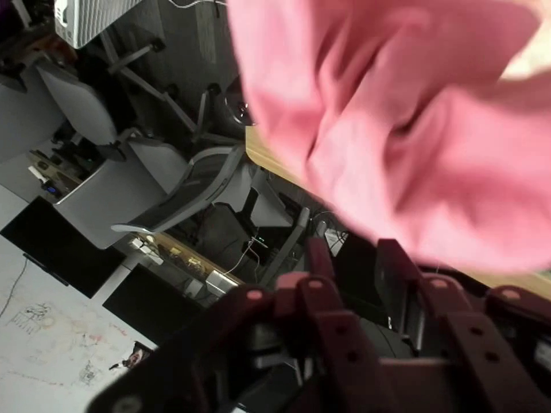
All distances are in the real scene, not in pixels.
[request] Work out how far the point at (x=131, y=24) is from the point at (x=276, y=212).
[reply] 1.48 m
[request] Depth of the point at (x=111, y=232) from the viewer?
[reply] 2.60 m
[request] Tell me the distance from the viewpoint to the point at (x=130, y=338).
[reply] 3.26 m
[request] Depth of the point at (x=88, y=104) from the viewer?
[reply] 2.36 m
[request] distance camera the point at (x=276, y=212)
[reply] 2.12 m
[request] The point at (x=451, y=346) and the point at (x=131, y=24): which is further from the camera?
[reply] the point at (x=131, y=24)
